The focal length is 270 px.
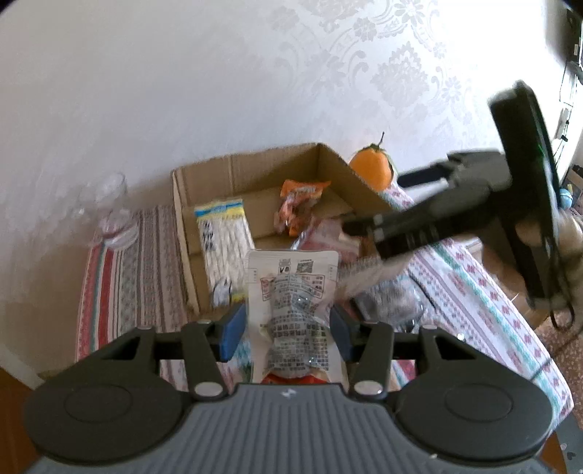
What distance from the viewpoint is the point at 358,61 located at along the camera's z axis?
37.8cm

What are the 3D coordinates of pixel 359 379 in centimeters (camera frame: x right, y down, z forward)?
(1.8, 3.5, 6.3)

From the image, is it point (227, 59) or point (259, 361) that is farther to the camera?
point (227, 59)

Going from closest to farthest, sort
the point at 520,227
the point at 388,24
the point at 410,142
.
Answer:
1. the point at 520,227
2. the point at 388,24
3. the point at 410,142

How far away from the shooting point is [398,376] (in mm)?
235

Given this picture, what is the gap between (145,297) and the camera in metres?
0.298

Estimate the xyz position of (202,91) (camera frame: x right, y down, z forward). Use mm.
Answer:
(-124, -220, 332)

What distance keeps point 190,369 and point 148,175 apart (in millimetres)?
396

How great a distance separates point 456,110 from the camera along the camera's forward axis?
1.720 feet

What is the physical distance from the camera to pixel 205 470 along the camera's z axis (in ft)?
0.113

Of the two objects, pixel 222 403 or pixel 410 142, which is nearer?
pixel 222 403

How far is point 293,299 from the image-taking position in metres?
0.153

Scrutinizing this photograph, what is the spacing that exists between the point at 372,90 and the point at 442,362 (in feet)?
1.621

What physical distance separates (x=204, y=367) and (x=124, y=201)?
364 mm

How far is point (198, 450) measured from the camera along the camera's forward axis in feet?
0.129

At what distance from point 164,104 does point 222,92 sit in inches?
3.44

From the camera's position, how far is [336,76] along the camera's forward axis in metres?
0.387

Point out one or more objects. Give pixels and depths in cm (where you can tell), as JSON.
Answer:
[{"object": "cardboard box", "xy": [186, 233]}, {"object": "patterned tablecloth", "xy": [120, 277], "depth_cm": 31.8}]
